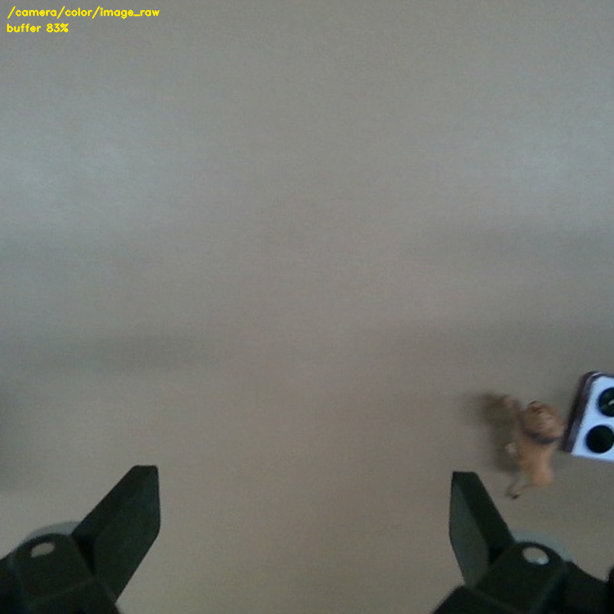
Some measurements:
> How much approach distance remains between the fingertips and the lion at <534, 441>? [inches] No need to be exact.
11 inches
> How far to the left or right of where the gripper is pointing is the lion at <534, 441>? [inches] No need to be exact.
right 7 inches
